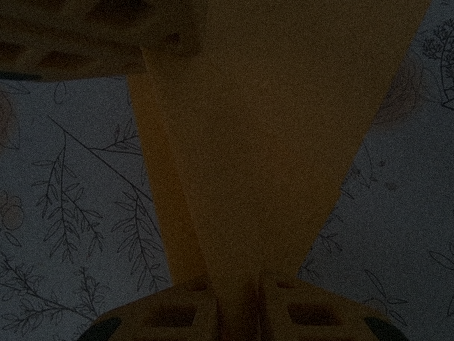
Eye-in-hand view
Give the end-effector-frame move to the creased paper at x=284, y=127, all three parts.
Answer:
I'd say 1.5 centimeters to the right, 4.2 centimeters up and 3.5 centimeters forward.
